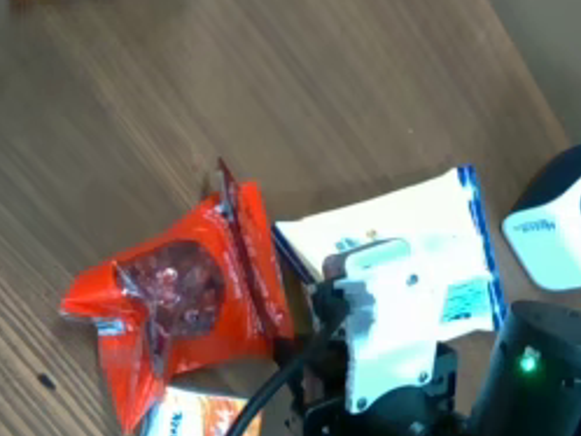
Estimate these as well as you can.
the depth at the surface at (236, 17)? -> Close to 54 cm.
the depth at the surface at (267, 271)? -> Close to 49 cm.
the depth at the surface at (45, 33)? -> Close to 44 cm.
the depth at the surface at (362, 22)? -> Close to 61 cm.
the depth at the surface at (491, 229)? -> Close to 68 cm.
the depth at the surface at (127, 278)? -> Close to 41 cm.
